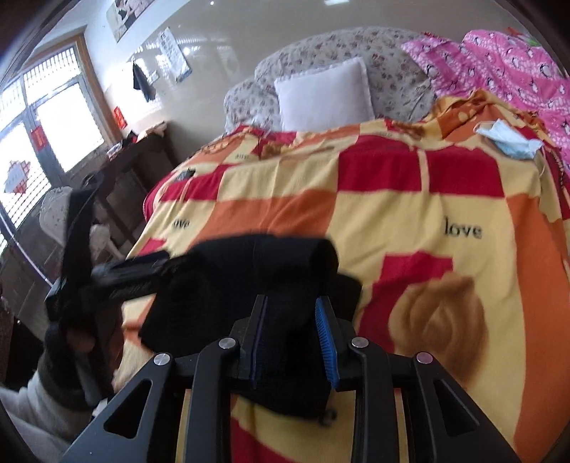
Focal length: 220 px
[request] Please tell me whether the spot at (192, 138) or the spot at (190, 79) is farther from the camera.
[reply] The spot at (192, 138).
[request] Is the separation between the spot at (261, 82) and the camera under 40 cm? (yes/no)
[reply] No.
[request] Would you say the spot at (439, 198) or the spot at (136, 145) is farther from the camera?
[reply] The spot at (136, 145).
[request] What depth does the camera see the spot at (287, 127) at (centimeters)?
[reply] 78.1 cm.
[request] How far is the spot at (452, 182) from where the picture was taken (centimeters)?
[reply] 22.5 cm.
